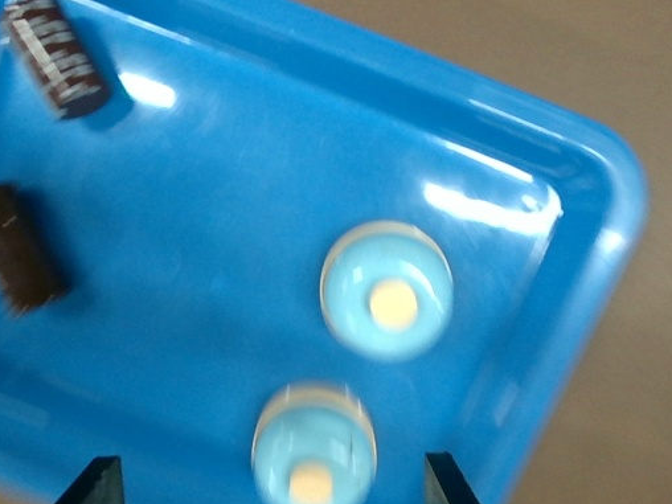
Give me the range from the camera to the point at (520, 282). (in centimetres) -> roughly 26.1 cm
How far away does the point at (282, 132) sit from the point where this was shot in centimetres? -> roughly 25.4 cm
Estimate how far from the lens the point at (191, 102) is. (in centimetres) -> roughly 25.2 cm
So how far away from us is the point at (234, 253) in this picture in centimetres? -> roughly 26.0 cm
